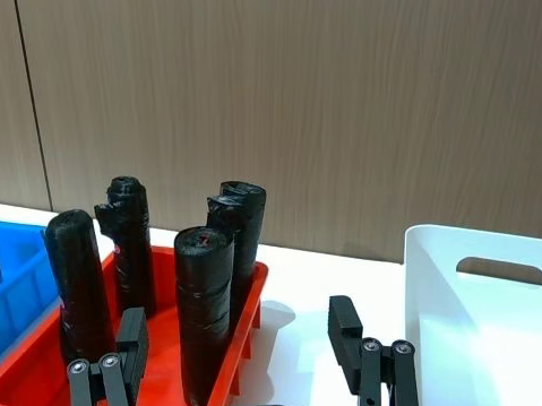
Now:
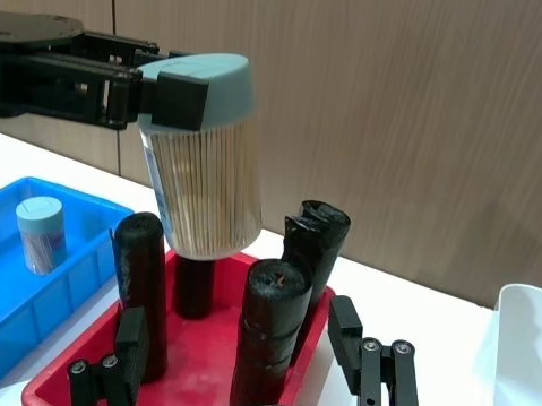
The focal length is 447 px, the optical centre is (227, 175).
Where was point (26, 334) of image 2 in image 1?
out of view
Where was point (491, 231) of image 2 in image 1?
[397, 193]
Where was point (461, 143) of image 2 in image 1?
[355, 118]
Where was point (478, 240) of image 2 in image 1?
[388, 203]
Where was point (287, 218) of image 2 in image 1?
[209, 199]
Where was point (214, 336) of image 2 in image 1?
[162, 331]
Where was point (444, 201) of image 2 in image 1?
[352, 174]
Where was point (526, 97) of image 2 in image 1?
[398, 70]
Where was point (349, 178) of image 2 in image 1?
[267, 169]
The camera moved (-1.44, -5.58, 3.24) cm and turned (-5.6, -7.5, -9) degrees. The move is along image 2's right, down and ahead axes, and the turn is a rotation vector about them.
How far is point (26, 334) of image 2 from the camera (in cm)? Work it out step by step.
Same point in image 1: out of view, so can't triangulate
Depth by eye ~ 41.5 cm
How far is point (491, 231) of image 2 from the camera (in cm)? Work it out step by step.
Same point in image 1: (397, 193)
Lens distortion: small
Without the rotation = (397, 193) rotated by (5.6, 7.5, 9) degrees = (465, 182)
Shift in y = 182 - 231 = -49 px
Pixels from centre = 182 - 175 = 7 px
Depth = (focal length * move down - pixels from centre * move ahead) / shift = (447 * (-5.58) - 7 * 3.24) / (-49) = (-2494.26 - 22.68) / (-49) = -2516.94 / (-49) = 51.4 cm
